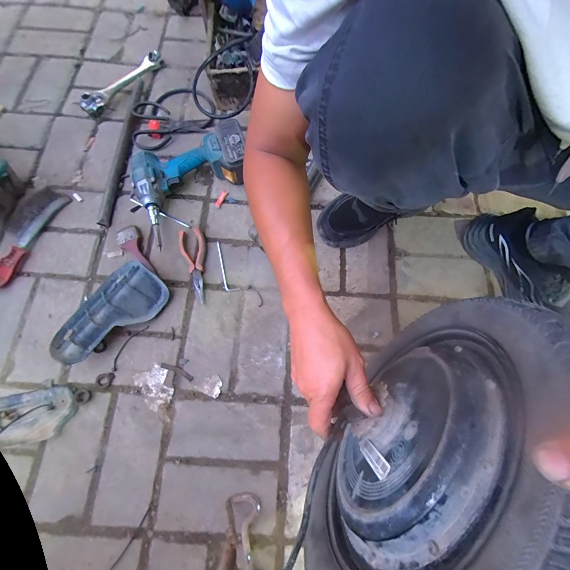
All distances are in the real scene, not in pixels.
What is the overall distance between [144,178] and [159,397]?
0.413m

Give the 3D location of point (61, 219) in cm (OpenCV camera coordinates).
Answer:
(-46.5, -13.6, 54.7)

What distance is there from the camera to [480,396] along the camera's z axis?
217mm

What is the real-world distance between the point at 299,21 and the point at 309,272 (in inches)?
8.06

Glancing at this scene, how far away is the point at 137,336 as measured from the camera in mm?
491

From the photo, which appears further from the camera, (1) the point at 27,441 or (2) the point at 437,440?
(1) the point at 27,441

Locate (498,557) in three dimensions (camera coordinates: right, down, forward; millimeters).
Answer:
(113, 144, 139)

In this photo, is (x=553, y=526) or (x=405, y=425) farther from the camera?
(x=405, y=425)

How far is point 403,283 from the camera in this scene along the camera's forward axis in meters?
0.536

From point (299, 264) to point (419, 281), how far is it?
0.356 meters

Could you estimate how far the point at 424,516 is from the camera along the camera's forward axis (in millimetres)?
190

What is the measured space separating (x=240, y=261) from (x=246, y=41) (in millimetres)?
480

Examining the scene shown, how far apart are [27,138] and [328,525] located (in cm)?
96.3

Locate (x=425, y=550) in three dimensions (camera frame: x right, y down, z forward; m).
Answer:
(0.100, 0.189, 0.187)

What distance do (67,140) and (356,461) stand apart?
831mm

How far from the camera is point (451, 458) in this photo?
0.196 m

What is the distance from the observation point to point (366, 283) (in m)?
0.531

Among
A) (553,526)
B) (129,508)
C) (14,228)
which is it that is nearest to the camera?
(553,526)

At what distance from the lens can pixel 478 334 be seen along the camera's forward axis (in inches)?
10.63

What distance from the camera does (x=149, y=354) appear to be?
1.584ft

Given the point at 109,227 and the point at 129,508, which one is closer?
the point at 129,508

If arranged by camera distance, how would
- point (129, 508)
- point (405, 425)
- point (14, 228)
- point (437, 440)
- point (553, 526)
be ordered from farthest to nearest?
1. point (14, 228)
2. point (129, 508)
3. point (405, 425)
4. point (437, 440)
5. point (553, 526)

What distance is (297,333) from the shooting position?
0.946ft
